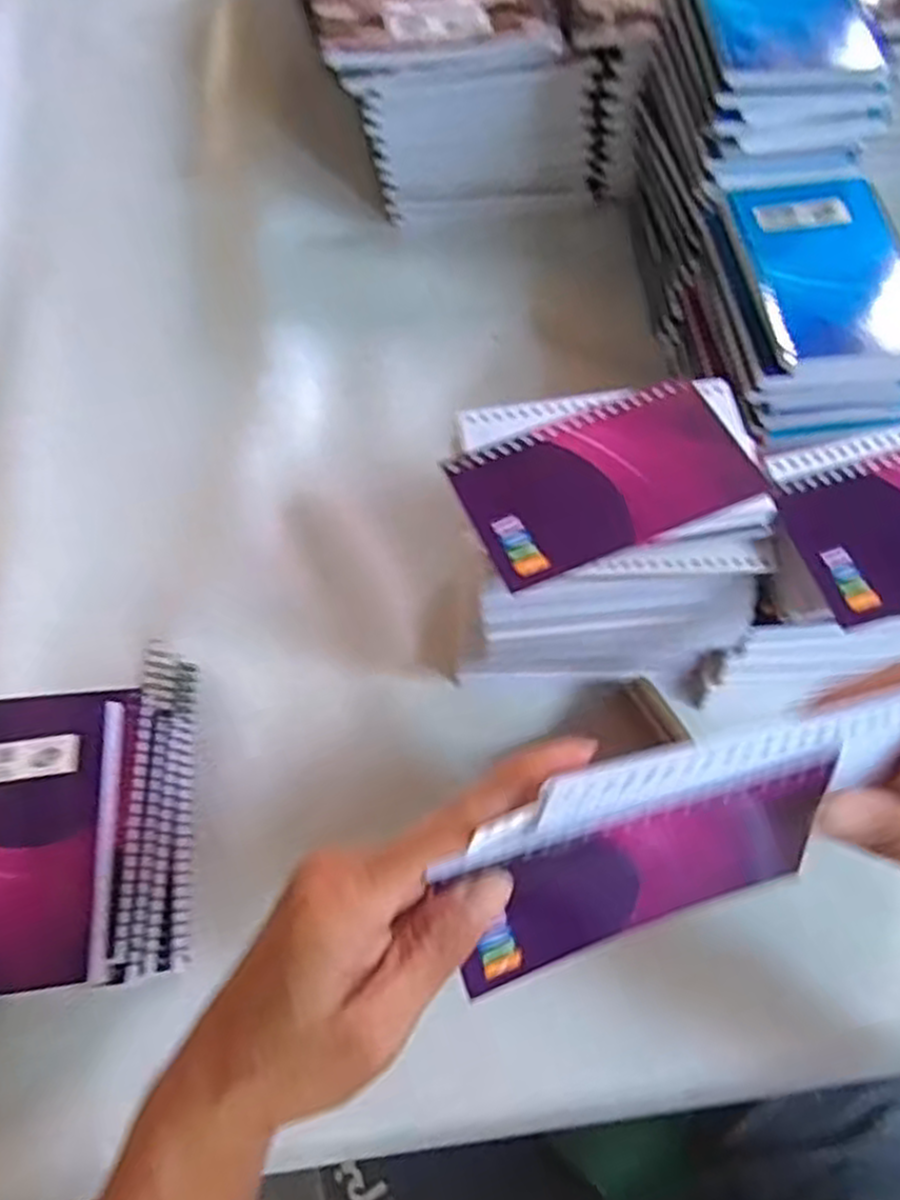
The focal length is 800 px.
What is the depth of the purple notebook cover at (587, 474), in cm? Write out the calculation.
Edges: (471, 526), (745, 435)
Actual size ≈ 13.1 cm
Size in the image = √((745 - 471)² + (526 - 435)²) = 289 px
Distance from the camera = focal length · actual size / size in the image = 800 · 13.1 / 289 = 36.3 cm
